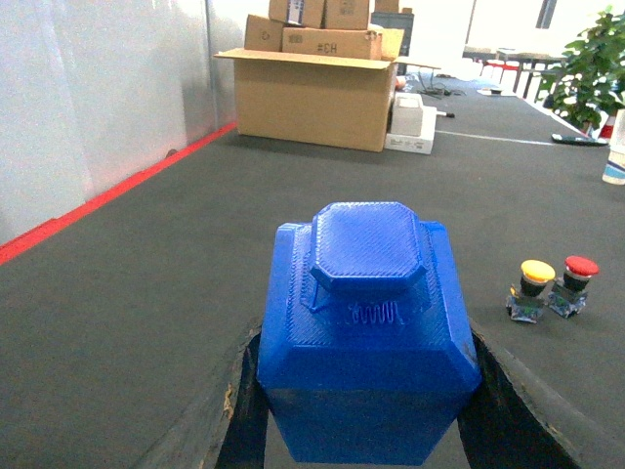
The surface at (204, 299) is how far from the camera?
around 21.0 inches
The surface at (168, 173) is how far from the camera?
around 37.1 inches
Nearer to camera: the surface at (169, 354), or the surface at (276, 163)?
the surface at (169, 354)
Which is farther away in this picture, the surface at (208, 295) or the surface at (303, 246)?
the surface at (208, 295)
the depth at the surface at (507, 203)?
around 35.0 inches
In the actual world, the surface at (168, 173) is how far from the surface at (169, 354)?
around 23.8 inches
